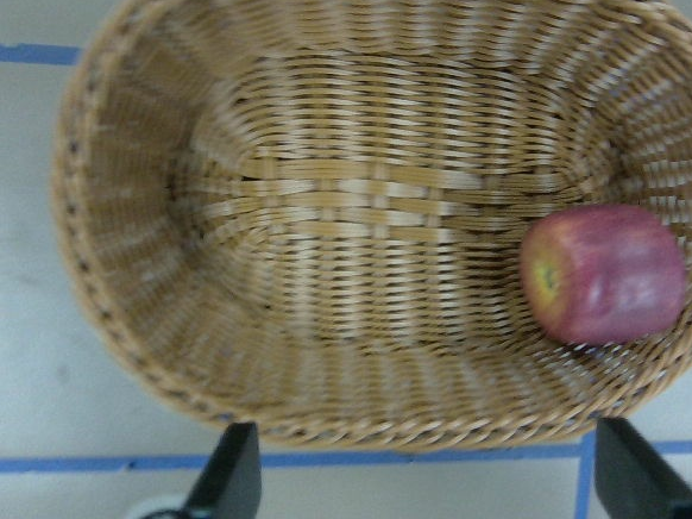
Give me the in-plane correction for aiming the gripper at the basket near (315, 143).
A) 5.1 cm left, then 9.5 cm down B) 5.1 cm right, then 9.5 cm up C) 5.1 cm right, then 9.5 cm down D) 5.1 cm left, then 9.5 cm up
D
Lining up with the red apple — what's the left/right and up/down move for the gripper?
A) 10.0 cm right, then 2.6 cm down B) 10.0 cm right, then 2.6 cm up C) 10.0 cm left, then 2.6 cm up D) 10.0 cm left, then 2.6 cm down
B
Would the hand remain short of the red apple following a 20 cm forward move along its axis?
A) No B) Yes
A
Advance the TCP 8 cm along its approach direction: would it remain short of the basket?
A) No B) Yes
B
